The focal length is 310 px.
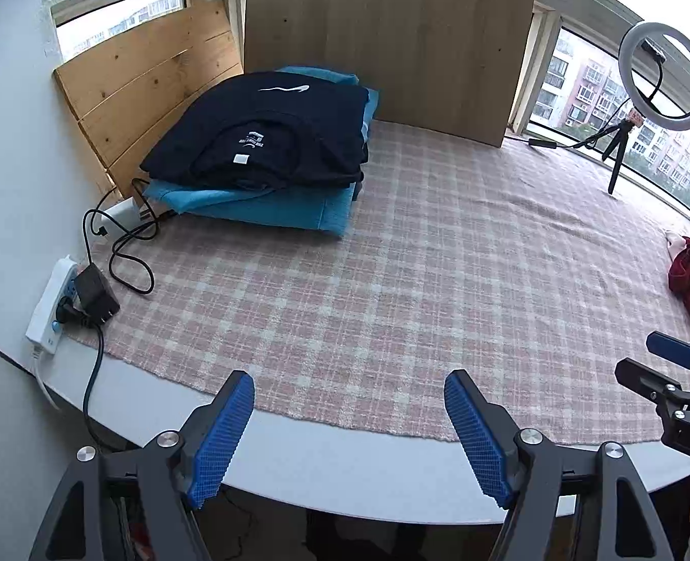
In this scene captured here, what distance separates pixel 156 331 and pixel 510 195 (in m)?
0.571

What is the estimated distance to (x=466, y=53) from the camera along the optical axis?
1.480 feet

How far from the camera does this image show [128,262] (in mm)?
362

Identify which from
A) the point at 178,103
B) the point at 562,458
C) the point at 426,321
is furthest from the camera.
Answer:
the point at 178,103

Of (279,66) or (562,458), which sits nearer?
(562,458)

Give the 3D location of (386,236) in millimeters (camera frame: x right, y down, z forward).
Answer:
(54, -58, 403)

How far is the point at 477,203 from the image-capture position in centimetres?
45.5

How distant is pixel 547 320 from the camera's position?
340 mm

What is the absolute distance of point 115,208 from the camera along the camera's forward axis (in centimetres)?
36.0

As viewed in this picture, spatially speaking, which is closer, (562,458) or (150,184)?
(562,458)

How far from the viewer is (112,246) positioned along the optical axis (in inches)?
14.62

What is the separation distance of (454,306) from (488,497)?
0.715 ft

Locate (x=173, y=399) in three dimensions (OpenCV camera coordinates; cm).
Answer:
(-17.7, 12.1, 26.9)

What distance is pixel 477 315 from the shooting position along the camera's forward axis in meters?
0.341

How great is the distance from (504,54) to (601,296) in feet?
1.570

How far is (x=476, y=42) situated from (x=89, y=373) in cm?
81.1

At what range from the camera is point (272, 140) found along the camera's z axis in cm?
35.3

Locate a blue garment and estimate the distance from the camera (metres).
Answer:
(273,207), 0.367 metres

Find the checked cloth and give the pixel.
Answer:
(406, 276)
